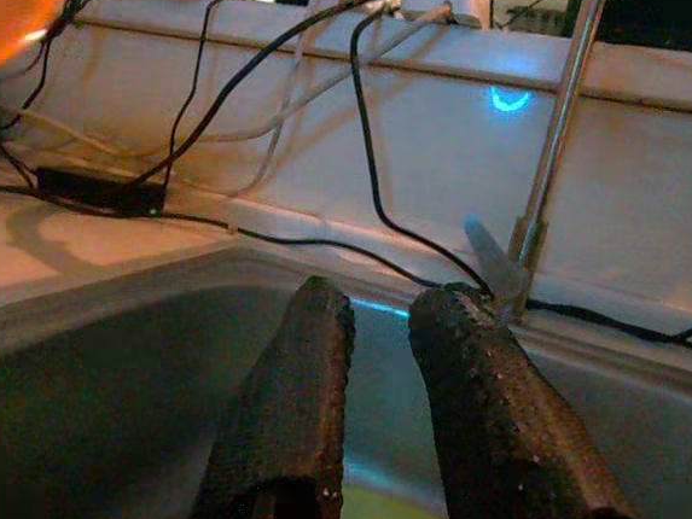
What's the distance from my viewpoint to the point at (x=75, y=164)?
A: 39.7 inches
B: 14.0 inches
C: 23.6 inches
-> C
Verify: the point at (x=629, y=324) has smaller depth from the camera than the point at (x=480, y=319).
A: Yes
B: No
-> B
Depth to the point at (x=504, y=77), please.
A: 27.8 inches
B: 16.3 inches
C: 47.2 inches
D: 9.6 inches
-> B
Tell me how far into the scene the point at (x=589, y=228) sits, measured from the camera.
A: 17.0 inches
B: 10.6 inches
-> A
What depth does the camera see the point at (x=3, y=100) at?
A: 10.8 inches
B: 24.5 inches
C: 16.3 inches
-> B
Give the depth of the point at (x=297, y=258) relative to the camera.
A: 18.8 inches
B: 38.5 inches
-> A
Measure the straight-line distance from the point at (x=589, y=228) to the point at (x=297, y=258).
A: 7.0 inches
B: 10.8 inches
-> B
